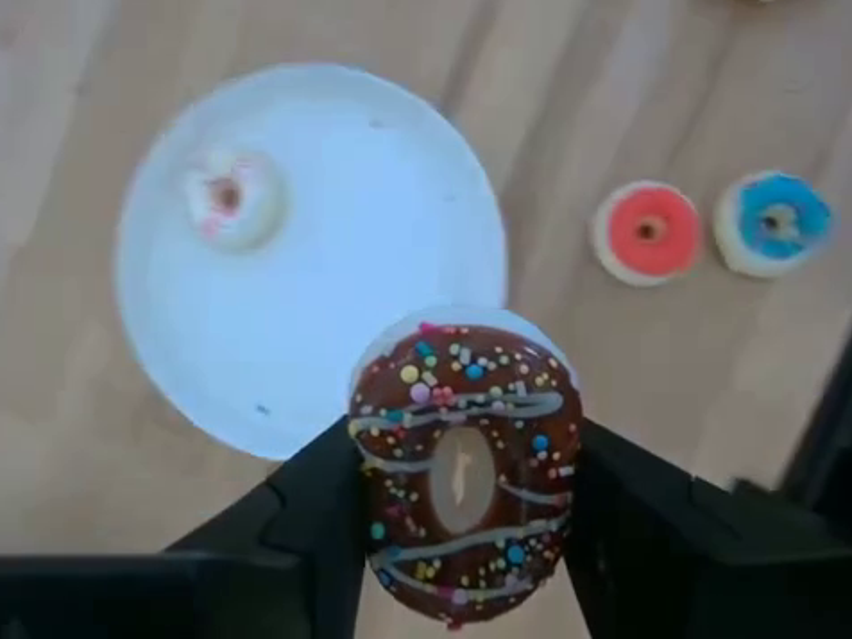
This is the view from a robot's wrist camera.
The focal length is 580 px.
Ignore everything else; how wide is the tiny red donut @ (647, 230)?
Options: 4.9 centimetres | 8.5 centimetres
Answer: 4.9 centimetres
Now determine: the tiny brown donut @ (468, 387) or the tiny red donut @ (647, 230), which is farther from the camera?
Options: the tiny red donut | the tiny brown donut
Answer: the tiny red donut
Compute the norm of the vector from the tiny brown donut @ (468, 387) to the tiny blue donut @ (774, 215).
Options: 56.3 centimetres | 26.9 centimetres
Answer: 26.9 centimetres
